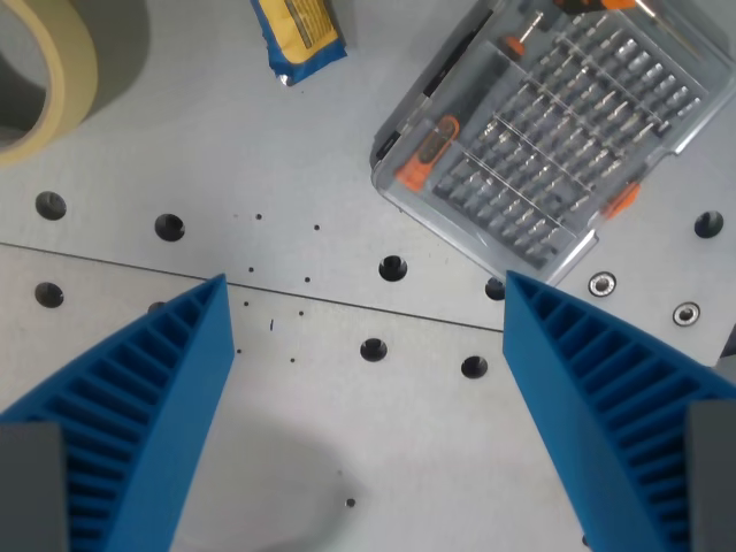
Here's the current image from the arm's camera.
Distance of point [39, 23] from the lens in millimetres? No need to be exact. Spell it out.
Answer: three hundred thirty-one millimetres
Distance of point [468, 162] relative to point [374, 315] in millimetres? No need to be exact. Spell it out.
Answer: one hundred twenty millimetres
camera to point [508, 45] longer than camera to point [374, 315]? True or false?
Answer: false
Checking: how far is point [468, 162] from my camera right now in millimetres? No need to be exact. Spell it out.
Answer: three hundred ninety-four millimetres
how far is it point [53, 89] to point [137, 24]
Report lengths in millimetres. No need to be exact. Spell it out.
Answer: sixty-three millimetres
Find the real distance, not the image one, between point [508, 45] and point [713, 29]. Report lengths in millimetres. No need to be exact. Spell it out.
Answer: one hundred ten millimetres
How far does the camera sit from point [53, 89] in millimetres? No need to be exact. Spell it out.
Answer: three hundred forty-five millimetres
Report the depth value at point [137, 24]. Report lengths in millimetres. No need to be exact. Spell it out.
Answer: three hundred seventy-nine millimetres
